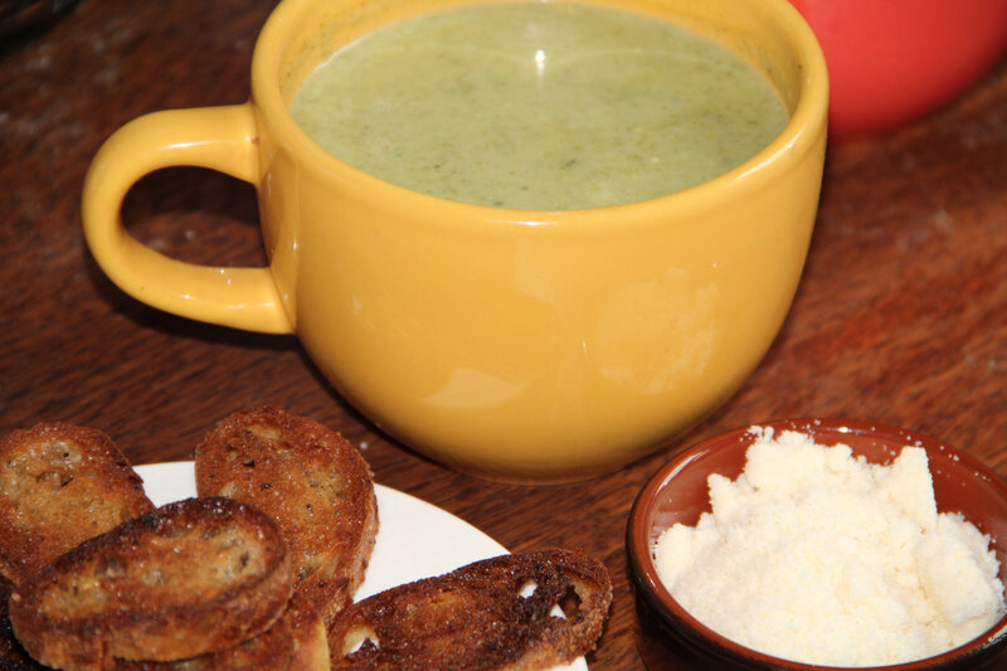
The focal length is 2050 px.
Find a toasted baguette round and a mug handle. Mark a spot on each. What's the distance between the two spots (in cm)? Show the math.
Toasted baguette round: at (480, 617), depth ≈ 40.1 cm
Mug handle: at (152, 267), depth ≈ 44.1 cm
Offset across the image ≈ 9.9 cm
Depth offset = 44.1 − 40.1 = 4.0 cm
Total distance = √(offset across the image² + depth offset²) = √(9.9² + 4.0²) = 10.7 cm
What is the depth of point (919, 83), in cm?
52.5
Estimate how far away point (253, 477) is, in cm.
42.9
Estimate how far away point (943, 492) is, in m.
0.42
